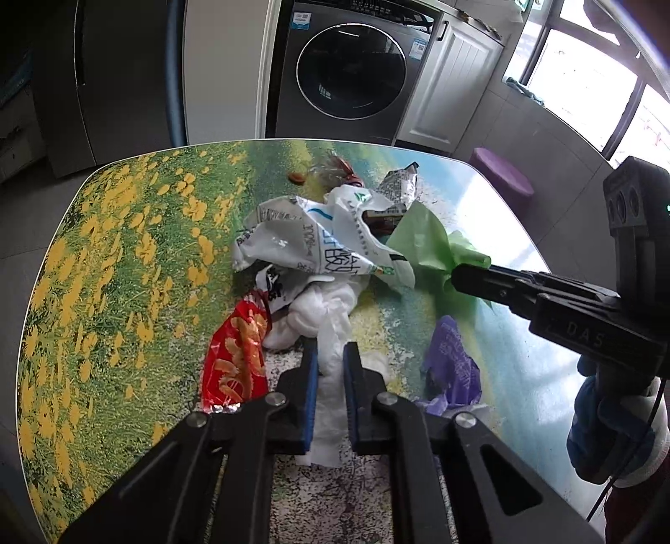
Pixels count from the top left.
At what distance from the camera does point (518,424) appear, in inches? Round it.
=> I'd say 5 inches.
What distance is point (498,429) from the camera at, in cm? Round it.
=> 13 centimetres from the camera.
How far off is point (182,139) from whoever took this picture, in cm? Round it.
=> Maybe 87 centimetres.
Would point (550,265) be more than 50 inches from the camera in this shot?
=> no
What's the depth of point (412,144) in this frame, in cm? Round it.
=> Roughly 128 centimetres.
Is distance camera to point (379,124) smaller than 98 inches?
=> yes
